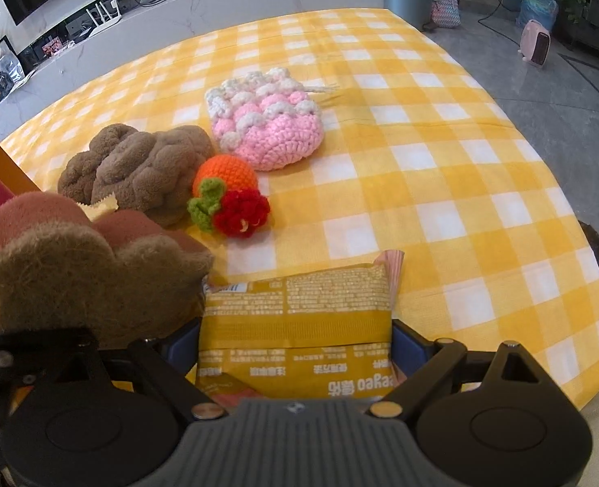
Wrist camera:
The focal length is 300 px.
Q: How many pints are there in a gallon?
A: Eight pints
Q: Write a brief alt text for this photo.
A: Gripper at a packet beside plush and crocheted items
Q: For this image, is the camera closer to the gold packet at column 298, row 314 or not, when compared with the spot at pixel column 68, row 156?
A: Yes.
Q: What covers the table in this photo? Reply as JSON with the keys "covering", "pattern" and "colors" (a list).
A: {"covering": "tablecloth", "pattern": "checked", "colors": ["yellow", "white"]}
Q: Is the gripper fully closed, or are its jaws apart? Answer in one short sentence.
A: The gripper's jaws are apart, with a packet between them.
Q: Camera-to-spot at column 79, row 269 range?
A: 8.5 centimetres.
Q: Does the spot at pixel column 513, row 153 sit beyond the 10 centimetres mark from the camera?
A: Yes.
